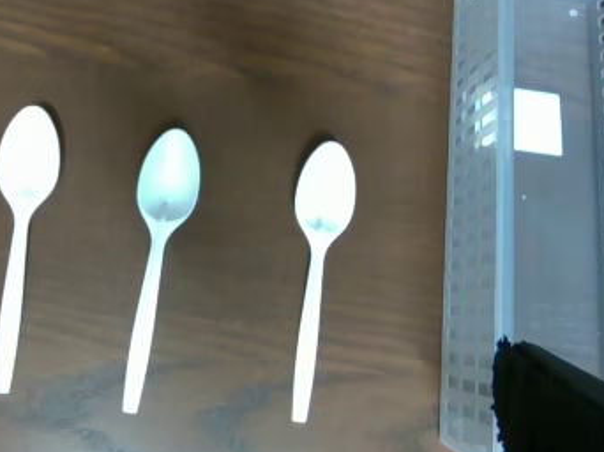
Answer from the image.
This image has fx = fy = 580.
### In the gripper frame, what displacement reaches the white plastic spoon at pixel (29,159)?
Measured from the fingertips in the tool frame, the white plastic spoon at pixel (29,159) lies 11.5cm to the left, 7.5cm down and 24.4cm forward.

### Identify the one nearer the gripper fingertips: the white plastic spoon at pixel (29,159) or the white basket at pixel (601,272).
The white plastic spoon — that one's closer.

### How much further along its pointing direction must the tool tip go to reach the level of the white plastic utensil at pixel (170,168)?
Roughly 24.4cm ahead of the tips.

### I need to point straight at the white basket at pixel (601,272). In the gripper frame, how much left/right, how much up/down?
The in-plane displacement from the gripper axis to the white basket at pixel (601,272) amounts to 24.6cm to the right and 14.8cm down.

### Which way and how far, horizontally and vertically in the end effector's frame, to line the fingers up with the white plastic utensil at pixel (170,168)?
It's 3.0cm to the left and 8.1cm down in the gripper's frame.

